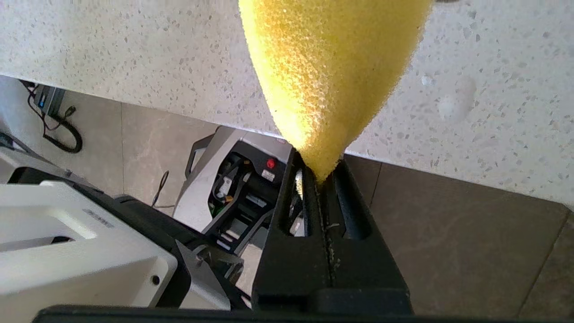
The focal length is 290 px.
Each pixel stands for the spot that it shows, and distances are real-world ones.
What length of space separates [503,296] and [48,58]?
1.308 metres

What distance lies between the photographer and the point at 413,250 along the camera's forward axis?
104.3cm

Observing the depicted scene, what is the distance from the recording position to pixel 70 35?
0.259 meters

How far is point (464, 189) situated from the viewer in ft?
3.171

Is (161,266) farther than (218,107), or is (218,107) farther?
(161,266)

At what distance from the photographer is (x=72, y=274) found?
0.710 ft

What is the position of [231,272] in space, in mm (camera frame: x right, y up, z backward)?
(-142, -269, -724)

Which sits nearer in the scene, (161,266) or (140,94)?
(140,94)

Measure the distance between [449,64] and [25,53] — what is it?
14.88 inches

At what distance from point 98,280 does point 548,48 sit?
361 mm

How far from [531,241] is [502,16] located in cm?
105.8

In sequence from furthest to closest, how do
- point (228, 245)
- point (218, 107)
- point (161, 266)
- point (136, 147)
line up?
point (136, 147) → point (228, 245) → point (161, 266) → point (218, 107)

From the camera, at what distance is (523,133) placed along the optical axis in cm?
18.0

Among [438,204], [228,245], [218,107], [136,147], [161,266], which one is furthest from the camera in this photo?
[136,147]

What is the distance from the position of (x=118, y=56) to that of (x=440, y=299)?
3.955ft

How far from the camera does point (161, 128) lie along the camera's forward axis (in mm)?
1334

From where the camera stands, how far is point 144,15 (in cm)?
23.6

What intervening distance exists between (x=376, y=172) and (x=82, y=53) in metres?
0.942

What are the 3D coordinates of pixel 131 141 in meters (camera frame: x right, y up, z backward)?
(-0.758, 0.111, -1.394)

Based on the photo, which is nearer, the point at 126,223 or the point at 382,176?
the point at 126,223

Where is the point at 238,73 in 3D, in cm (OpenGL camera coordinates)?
(-3.9, 7.2, -22.9)

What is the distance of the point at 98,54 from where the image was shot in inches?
10.20

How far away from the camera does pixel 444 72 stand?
7.30 inches
